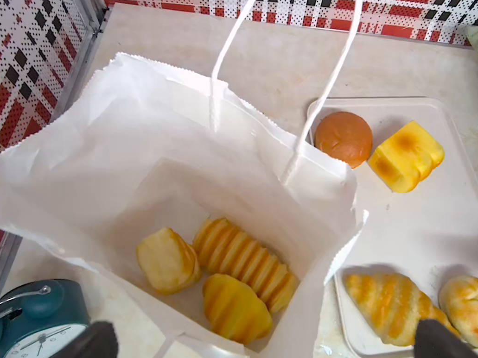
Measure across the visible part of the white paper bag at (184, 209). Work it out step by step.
Physical size: about 21.3 cm
Edges: (83, 91), (312, 357)
Apparent size = sqrt((312 - 83)^2 + (357 - 91)^2) = 351 px
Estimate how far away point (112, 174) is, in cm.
30.3
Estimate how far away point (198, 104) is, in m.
0.25
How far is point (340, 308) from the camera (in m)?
0.42
